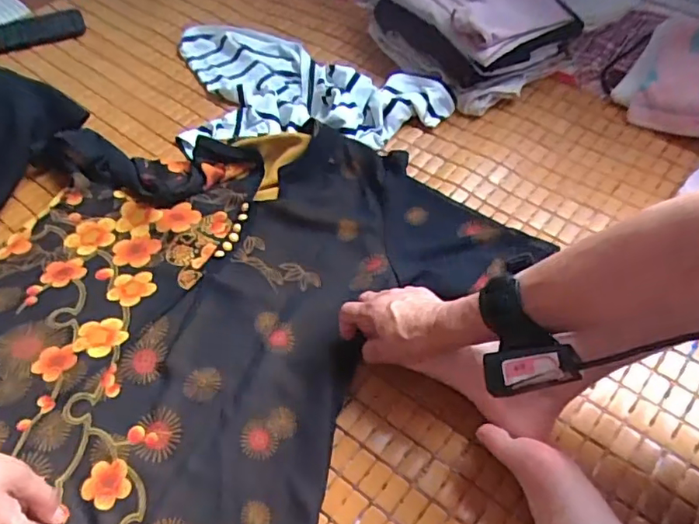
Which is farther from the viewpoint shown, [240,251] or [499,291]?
[240,251]

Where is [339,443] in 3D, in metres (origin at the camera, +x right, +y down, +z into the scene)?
(-0.010, 0.177, 0.543)

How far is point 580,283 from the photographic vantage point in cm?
38.5

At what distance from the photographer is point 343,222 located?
702mm

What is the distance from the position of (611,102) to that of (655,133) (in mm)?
82

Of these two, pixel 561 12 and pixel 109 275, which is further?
pixel 561 12

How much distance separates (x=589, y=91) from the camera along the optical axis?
0.859m

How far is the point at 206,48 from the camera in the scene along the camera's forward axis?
0.975 m

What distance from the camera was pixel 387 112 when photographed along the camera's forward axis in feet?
2.632

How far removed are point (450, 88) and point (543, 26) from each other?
15.9 centimetres

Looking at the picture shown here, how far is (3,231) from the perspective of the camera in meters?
0.735

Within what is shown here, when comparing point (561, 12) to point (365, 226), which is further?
point (561, 12)

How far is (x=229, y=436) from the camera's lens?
55.3 cm

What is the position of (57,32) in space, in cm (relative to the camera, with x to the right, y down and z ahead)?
(-53.9, -42.4, 102.7)

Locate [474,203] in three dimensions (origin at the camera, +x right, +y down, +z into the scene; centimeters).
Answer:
(16.3, -7.6, 73.1)

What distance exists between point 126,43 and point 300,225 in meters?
0.574

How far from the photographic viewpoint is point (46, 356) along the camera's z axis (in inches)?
24.02

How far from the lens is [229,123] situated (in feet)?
2.743

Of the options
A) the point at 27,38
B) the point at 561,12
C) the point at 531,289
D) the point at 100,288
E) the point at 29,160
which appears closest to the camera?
the point at 531,289

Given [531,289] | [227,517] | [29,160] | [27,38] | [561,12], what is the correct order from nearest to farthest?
[531,289] < [227,517] < [29,160] < [561,12] < [27,38]

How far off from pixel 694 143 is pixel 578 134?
0.148 m

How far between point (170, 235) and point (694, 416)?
61.4cm

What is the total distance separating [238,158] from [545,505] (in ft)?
1.853
